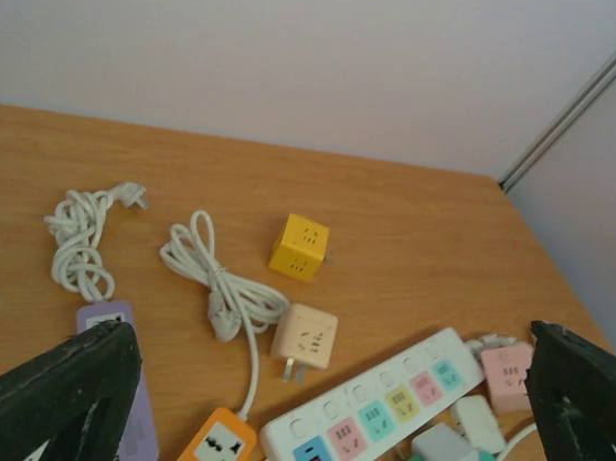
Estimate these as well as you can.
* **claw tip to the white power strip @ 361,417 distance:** 0.414 m
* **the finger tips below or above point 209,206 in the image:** below
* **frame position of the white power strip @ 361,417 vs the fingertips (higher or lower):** lower
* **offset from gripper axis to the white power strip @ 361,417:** right: 0.031 m, down: 0.339 m
